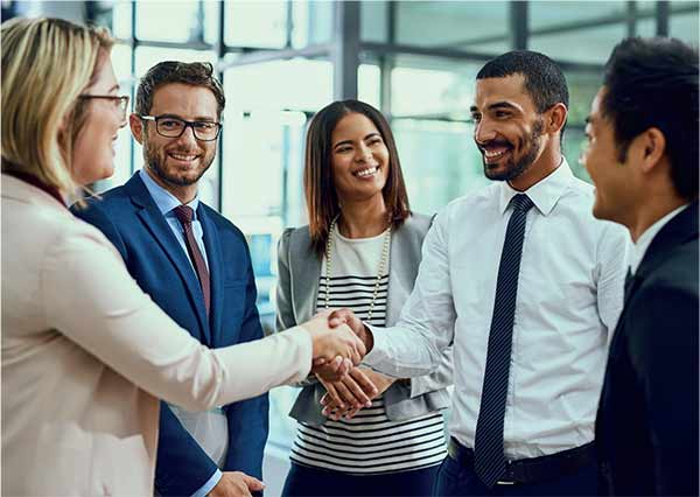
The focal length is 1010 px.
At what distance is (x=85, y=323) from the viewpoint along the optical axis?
1.56 metres

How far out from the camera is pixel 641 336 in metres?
1.42

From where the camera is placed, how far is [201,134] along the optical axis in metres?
2.46

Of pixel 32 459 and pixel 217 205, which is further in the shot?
pixel 217 205

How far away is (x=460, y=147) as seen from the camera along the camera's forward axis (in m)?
6.40

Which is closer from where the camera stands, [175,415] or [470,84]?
[175,415]

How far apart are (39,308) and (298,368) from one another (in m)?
0.47

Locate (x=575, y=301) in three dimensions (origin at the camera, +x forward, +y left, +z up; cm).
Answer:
(213, -48, -11)

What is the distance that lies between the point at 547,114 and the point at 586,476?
0.82 metres

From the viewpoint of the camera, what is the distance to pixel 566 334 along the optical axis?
2.12 meters

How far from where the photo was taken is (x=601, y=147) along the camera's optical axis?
1.64 metres

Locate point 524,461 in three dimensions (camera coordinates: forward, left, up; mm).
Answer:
(2117, -367, -449)

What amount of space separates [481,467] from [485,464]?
0.01 meters

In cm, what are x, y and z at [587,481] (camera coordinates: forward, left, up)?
(209, -49, -48)

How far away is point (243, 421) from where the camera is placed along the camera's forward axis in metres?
2.47

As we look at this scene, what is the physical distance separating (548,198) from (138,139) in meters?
1.04

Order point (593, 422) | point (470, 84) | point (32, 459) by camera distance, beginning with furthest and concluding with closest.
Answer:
point (470, 84) > point (593, 422) > point (32, 459)

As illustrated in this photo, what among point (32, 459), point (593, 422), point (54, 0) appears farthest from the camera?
point (54, 0)

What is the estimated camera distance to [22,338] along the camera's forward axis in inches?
62.6

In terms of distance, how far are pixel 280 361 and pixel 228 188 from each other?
18.1 feet

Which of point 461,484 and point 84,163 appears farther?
point 461,484

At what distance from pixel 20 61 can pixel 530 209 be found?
45.6 inches

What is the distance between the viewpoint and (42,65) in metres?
1.61
